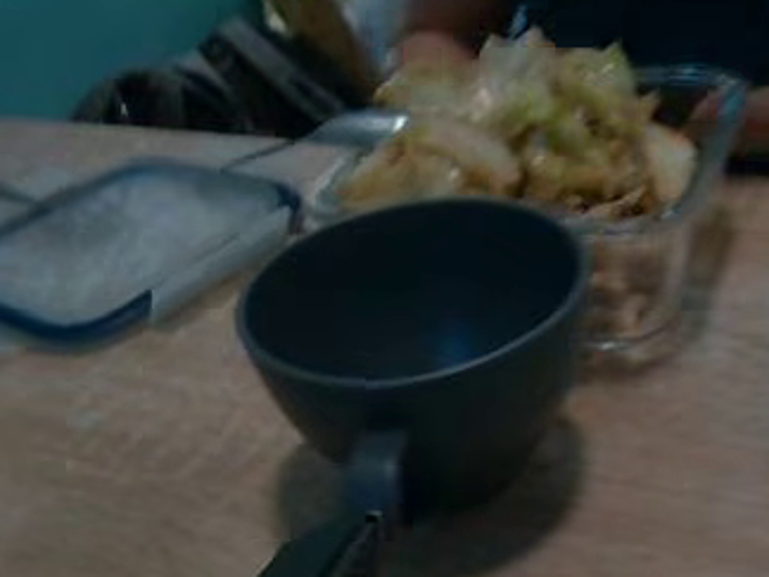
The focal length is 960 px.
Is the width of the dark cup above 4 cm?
Yep
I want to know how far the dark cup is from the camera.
I'd estimate 23.1 cm.
